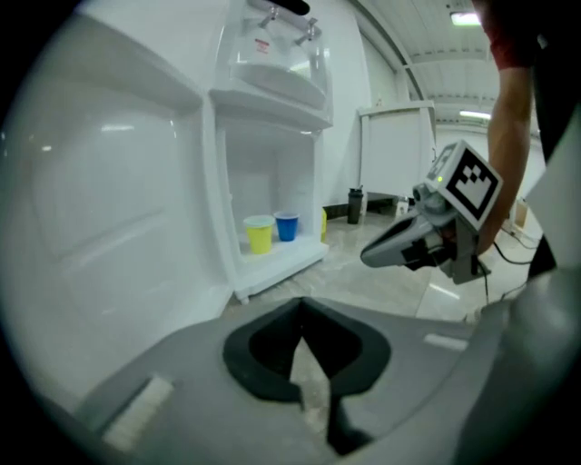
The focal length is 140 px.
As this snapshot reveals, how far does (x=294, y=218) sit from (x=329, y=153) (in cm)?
61.0

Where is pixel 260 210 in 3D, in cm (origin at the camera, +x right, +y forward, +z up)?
(-12.0, 45.2, 6.8)

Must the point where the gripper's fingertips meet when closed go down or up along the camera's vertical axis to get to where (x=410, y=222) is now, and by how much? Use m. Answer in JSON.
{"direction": "up", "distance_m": 0.064}

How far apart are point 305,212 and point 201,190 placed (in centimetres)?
28.9

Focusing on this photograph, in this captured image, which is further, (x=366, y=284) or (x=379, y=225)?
(x=379, y=225)

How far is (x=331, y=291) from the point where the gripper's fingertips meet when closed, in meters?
0.245

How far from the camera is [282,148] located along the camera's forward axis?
396mm

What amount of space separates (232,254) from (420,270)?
0.567 meters

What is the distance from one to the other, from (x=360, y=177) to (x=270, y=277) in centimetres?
100.2

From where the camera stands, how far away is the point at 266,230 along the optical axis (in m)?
0.313

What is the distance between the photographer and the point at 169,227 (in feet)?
0.470

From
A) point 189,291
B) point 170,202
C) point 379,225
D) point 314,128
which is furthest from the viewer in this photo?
point 379,225

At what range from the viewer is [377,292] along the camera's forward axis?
0.305 meters

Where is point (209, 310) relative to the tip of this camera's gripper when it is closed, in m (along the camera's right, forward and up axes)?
(-0.156, 0.080, -0.083)

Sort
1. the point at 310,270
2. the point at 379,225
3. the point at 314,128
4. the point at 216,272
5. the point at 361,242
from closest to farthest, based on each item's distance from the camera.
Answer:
1. the point at 216,272
2. the point at 314,128
3. the point at 310,270
4. the point at 361,242
5. the point at 379,225

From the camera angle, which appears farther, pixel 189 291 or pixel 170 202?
pixel 189 291

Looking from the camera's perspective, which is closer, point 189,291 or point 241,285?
point 189,291

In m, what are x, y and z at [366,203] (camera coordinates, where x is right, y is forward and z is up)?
(0.548, 1.001, 0.208)

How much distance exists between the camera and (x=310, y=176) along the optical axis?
1.185ft

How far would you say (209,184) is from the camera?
17.4cm

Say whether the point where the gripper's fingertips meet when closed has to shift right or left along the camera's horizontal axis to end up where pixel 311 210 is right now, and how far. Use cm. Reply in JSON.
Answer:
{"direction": "right", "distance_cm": 3.6}

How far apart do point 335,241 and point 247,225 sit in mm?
405

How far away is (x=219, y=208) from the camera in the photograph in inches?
7.98

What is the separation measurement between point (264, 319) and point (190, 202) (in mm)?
190

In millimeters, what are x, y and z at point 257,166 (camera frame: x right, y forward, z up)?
(-124, 403, 202)

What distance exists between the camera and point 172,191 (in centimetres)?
14.4

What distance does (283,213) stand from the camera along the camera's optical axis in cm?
40.8
